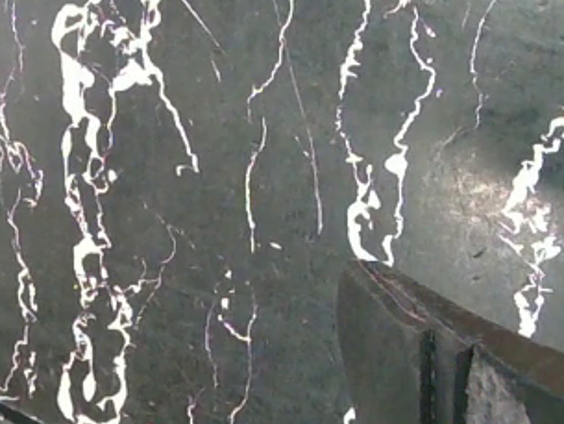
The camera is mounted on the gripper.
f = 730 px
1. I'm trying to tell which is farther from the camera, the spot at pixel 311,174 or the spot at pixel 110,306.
The spot at pixel 110,306
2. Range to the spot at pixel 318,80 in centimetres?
26.1 centimetres
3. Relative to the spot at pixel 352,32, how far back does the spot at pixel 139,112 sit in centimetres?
4.3 centimetres
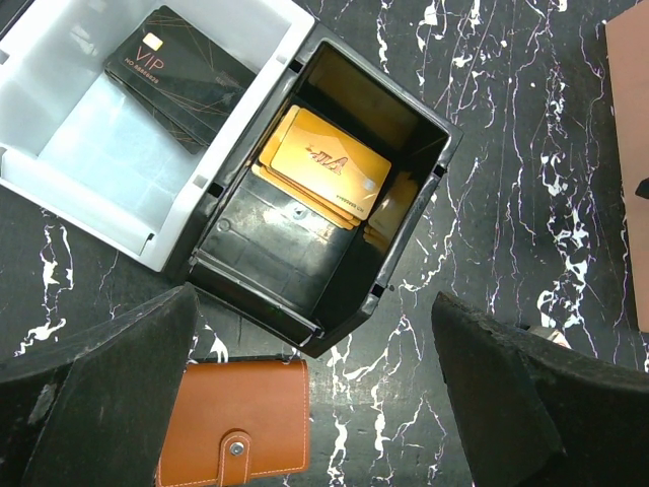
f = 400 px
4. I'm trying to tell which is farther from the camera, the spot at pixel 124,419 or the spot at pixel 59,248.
The spot at pixel 59,248
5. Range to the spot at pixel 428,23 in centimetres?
35.5 centimetres
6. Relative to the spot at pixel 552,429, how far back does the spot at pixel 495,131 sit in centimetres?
29.5 centimetres
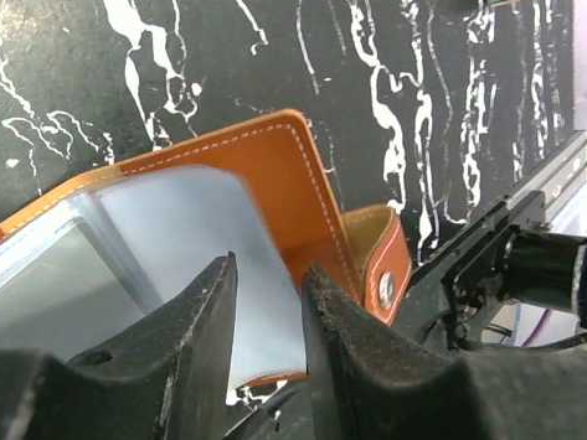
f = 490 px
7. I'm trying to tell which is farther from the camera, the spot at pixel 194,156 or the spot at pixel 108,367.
The spot at pixel 194,156
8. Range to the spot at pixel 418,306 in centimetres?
33.4 centimetres
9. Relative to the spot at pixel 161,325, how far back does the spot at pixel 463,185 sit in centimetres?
27.2 centimetres
